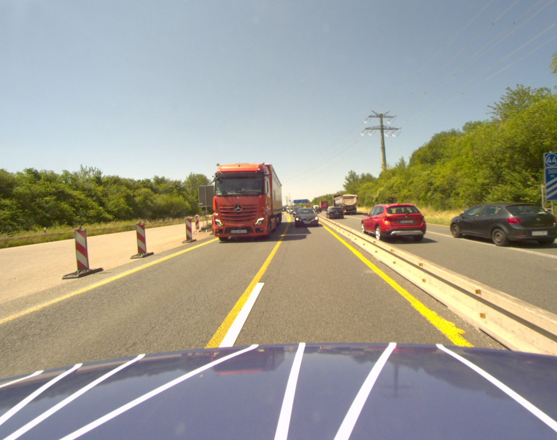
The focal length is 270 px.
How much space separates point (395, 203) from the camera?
1545 inches

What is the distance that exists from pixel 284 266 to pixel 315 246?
11.9 ft

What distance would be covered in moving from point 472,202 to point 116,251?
78.2 feet

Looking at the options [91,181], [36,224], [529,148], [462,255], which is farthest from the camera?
[91,181]

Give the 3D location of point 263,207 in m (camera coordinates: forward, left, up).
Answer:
(12.32, 0.58, 0.59)

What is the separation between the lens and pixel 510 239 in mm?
7518

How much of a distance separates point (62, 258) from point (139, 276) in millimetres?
7853

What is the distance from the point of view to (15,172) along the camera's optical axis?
3357 centimetres

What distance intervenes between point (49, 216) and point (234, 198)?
30.6 metres

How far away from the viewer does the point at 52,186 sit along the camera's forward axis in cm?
3585

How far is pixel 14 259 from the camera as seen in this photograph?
14.3 m

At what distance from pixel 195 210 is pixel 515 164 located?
6734 centimetres

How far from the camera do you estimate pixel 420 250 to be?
887 centimetres

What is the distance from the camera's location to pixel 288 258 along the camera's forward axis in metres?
8.77

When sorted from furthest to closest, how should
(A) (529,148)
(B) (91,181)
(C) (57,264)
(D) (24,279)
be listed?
(B) (91,181), (A) (529,148), (C) (57,264), (D) (24,279)

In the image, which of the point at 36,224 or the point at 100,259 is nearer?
the point at 100,259

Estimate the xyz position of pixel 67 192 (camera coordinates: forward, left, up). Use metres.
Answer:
(37.08, 26.75, 3.59)

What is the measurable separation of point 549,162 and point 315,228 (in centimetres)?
1320

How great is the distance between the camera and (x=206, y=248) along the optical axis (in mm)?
12051

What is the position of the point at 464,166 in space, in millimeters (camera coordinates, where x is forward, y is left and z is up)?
(24765, -18549, 5303)

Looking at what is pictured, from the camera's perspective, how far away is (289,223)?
1006 inches

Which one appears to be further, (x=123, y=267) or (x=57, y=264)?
(x=57, y=264)

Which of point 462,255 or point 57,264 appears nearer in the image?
point 462,255
